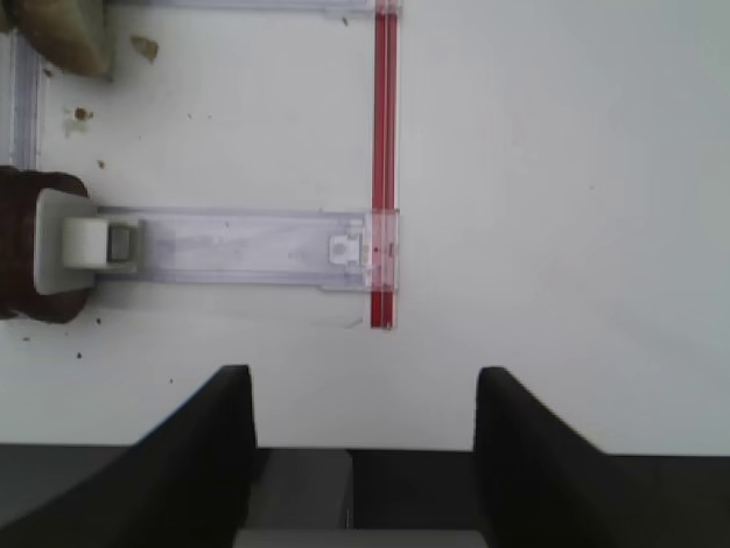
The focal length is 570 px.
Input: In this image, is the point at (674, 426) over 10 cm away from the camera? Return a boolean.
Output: true
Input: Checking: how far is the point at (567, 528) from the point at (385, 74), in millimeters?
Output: 229
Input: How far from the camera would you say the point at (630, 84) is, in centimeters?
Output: 26.6
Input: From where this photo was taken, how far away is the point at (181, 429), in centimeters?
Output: 9.1
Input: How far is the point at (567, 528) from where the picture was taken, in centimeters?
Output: 7.2
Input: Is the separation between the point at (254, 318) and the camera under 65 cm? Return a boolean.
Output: true
